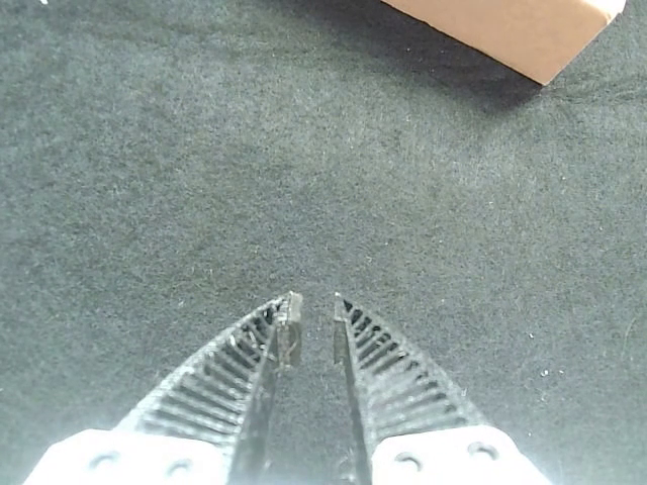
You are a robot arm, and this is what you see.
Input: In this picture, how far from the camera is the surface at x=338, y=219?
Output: It's about 0.186 meters away.
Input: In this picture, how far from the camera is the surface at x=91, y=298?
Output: It's about 0.178 meters away.
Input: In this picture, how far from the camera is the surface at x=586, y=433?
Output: It's about 0.178 meters away.
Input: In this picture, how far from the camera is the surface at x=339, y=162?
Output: It's about 0.191 meters away.
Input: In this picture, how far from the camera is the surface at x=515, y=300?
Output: It's about 0.185 meters away.
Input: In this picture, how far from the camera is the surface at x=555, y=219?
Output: It's about 0.193 meters away.
